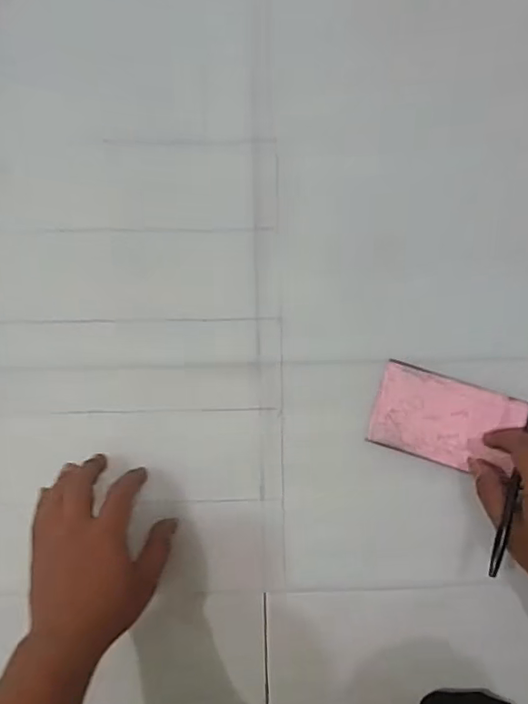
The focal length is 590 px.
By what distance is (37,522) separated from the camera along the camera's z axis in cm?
45.8

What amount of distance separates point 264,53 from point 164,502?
1.390ft

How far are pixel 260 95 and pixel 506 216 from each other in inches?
12.43

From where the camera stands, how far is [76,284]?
57.2 centimetres

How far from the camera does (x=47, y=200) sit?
1.964ft

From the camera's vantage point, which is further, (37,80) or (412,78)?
(412,78)

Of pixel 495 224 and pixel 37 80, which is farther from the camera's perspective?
pixel 495 224

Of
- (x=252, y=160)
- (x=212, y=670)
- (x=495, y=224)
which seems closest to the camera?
(x=212, y=670)

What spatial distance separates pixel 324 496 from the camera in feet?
1.65

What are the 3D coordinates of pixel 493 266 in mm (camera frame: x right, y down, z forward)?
(280, -91, 733)

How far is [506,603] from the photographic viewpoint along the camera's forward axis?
46.6cm

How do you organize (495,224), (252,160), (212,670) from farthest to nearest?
1. (495,224)
2. (252,160)
3. (212,670)

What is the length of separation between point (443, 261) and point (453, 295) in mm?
45

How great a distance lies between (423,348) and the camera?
0.78 meters

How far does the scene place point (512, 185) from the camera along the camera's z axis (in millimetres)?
721

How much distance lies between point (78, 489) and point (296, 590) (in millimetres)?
201

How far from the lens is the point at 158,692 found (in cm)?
46.9

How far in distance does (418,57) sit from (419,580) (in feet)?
2.01

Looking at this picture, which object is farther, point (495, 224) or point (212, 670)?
point (495, 224)

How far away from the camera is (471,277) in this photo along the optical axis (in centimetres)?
75.0

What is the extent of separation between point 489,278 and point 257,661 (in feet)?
1.72

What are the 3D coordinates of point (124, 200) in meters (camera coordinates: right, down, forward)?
(-0.122, -0.123, 0.595)

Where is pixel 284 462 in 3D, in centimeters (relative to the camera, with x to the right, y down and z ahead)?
(2.0, 10.3, 50.9)
